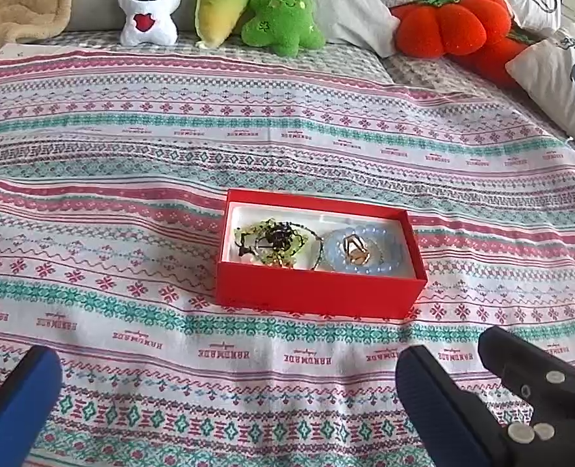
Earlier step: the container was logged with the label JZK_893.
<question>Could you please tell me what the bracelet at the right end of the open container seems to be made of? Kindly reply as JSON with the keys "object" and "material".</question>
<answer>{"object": "bracelet", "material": "beads"}</answer>
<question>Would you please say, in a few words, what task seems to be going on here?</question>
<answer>Handling jewellery in a box</answer>
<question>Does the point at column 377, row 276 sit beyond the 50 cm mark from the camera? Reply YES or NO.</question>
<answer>NO</answer>
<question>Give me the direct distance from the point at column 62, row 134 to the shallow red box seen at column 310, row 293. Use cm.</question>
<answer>The distance is about 37.5 cm.</answer>
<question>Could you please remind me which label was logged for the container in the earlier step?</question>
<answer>JZK_893</answer>
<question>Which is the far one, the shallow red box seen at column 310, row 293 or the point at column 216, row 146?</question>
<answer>the point at column 216, row 146</answer>
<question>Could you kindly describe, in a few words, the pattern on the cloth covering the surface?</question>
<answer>Striped rows of folk-style motifs</answer>
